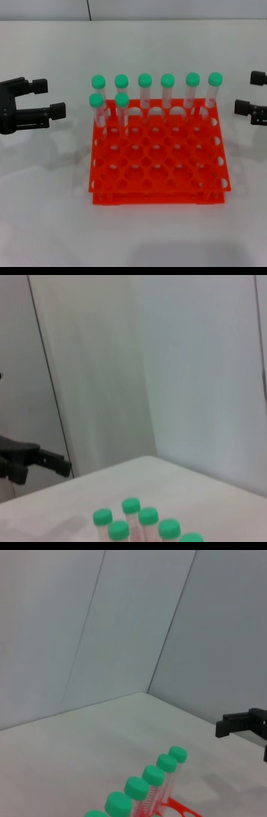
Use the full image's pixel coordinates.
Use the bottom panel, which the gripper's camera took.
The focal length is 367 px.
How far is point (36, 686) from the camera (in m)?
0.606
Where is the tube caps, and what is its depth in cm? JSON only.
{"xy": [154, 775], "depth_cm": 35.3}
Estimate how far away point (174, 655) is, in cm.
95.4
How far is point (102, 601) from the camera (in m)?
0.658
